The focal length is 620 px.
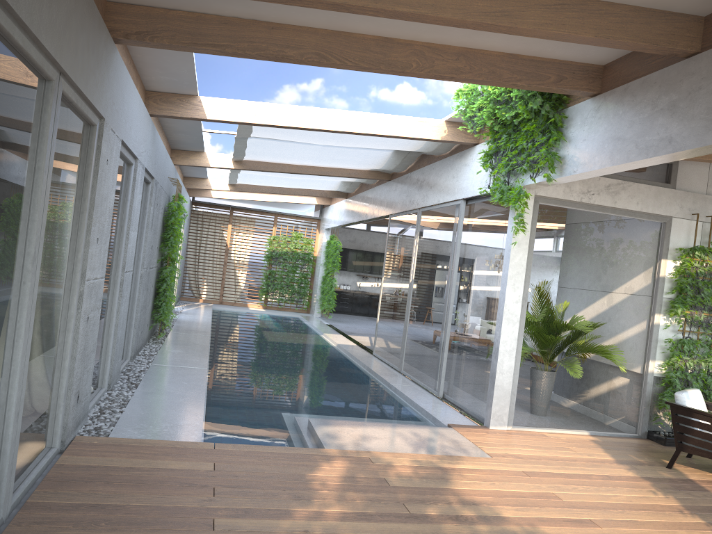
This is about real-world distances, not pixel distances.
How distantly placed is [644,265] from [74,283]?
20.2 feet

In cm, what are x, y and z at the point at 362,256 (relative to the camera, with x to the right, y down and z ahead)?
(23, -38, 2176)

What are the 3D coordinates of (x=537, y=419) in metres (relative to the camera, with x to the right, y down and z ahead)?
(2.07, 1.74, 7.04)

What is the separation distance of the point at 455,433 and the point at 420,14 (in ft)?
14.0

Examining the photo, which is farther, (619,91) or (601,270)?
(601,270)

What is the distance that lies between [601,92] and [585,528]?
3.67 m

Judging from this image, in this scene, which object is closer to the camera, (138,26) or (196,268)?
(138,26)

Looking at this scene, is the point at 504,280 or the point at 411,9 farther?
the point at 504,280

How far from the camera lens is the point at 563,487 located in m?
5.10

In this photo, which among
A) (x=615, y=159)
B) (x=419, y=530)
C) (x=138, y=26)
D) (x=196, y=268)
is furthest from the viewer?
(x=196, y=268)

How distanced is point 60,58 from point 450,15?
2.36 m

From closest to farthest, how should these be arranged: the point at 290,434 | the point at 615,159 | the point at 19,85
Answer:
1. the point at 19,85
2. the point at 615,159
3. the point at 290,434

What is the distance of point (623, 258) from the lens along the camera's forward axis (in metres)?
7.23

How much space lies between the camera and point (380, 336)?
1160 cm

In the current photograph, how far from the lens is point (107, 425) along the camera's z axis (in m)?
5.34

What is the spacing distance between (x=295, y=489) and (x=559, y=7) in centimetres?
377

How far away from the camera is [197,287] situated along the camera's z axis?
19.3 meters

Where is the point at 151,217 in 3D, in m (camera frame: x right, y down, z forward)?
(-2.80, -0.68, 8.43)

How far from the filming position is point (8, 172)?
2.91m

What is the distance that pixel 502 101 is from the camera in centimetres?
643

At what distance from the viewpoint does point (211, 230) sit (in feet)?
64.8

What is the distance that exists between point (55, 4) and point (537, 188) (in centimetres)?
522

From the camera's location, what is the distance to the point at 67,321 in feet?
14.7
